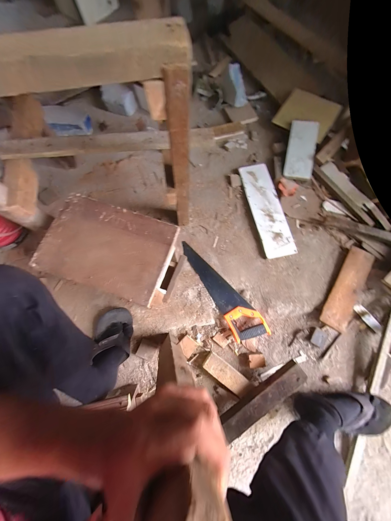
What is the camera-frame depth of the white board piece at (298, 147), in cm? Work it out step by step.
Opposite edges: (305, 120), (296, 180)
True size across the line of sight: about 25.3 cm
Size in pixels = sqrt((305 - 296)^2 + (180 - 120)^2) = 61 px
Focal length: about 190 px
Distance = focal length * true size / size in pixels = 190 * 25.3 / 61 = 78.8 cm
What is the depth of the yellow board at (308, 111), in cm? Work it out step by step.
Opposite edges: (283, 104), (332, 126)
True size across the line of sight: about 23.6 cm
Size in pixels = sqrt((332 - 283)^2 + (126 - 104)^2) = 54 px
Distance = focal length * true size / size in pixels = 190 * 23.6 / 54 = 83.0 cm
